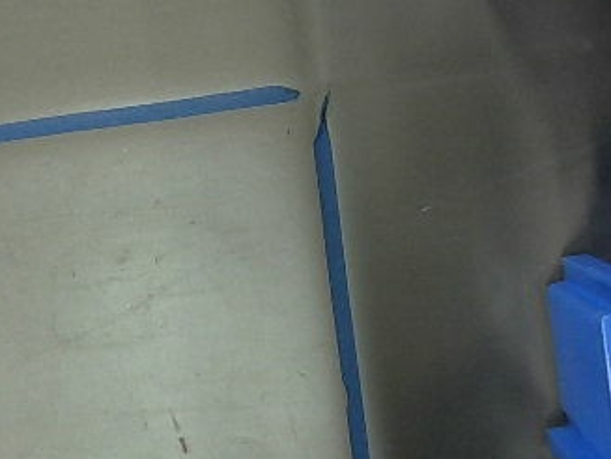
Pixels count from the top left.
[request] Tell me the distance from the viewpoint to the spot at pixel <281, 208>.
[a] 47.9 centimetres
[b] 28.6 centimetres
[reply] a
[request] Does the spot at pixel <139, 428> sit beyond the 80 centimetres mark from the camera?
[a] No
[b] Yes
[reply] a
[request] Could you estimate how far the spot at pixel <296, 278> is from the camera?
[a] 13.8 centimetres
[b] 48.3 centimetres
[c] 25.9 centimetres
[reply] b
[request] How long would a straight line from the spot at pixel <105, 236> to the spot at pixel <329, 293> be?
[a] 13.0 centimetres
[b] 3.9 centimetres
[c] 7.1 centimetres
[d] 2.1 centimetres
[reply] a
